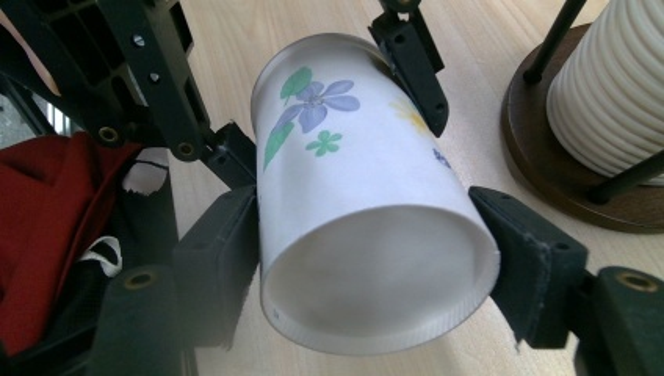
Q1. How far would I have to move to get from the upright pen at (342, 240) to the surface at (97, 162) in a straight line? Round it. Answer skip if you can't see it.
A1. skip

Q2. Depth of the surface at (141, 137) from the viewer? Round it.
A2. Approximately 0.11 m

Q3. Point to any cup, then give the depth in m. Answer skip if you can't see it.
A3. (368, 227), 0.07 m

